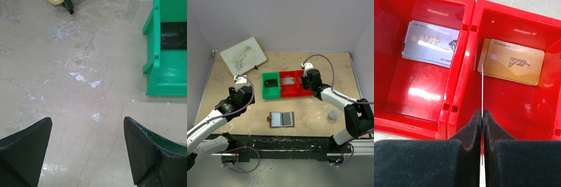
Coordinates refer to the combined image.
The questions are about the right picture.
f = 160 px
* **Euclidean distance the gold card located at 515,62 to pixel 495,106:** 0.073 m
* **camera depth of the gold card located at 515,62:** 0.230 m
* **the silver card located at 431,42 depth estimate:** 0.242 m
